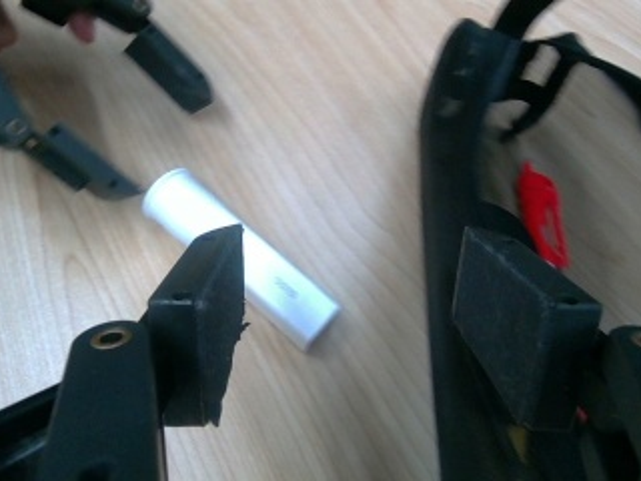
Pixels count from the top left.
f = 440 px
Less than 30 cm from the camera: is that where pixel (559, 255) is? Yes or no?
Yes
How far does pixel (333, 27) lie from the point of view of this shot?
About 26.8 cm.
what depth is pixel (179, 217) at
Somewhere near 17.4 cm.
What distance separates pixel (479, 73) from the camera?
About 15.7 cm from the camera.
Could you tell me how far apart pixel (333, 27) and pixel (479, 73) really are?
That's roughly 14.1 cm.
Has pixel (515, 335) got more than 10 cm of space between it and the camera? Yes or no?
No
